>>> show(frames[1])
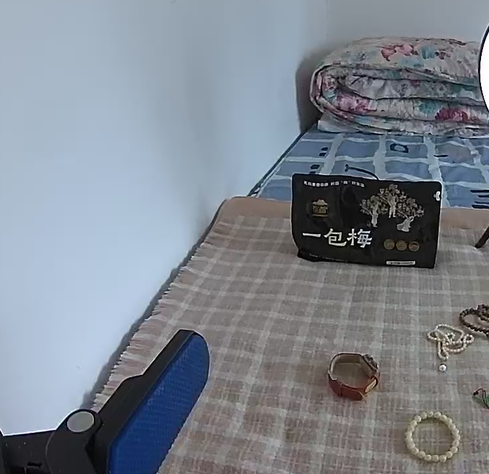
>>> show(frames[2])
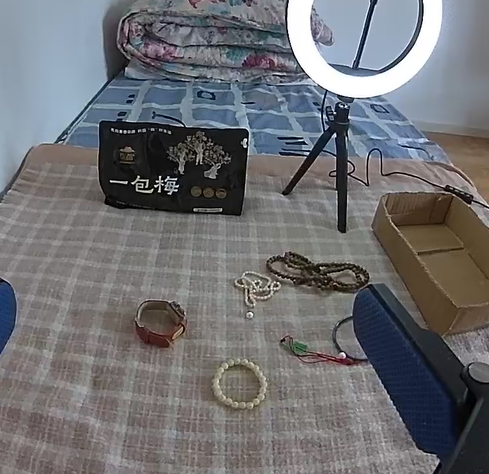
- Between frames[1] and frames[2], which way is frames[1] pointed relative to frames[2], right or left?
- Left
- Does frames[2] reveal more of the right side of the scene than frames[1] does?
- Yes
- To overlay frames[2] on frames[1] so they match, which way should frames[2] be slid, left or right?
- Right
